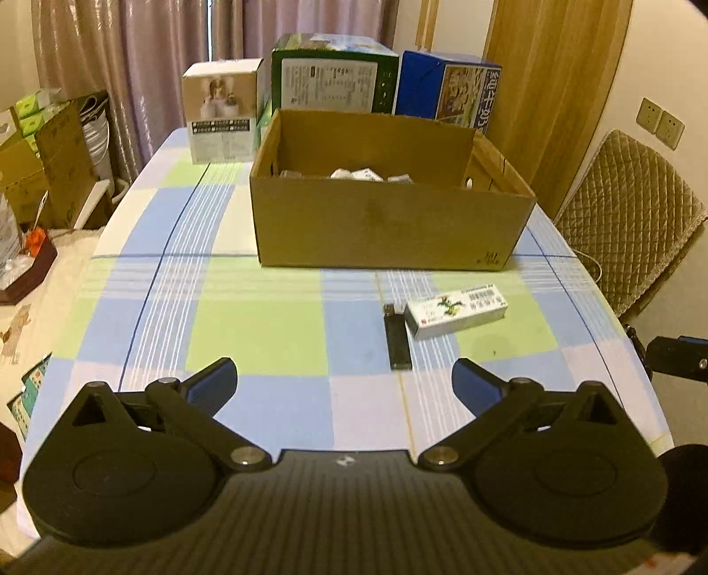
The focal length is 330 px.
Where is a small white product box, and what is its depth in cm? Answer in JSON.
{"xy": [448, 312], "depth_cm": 35.2}
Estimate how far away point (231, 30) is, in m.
1.068
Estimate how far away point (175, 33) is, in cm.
101.4
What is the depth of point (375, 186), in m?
0.329
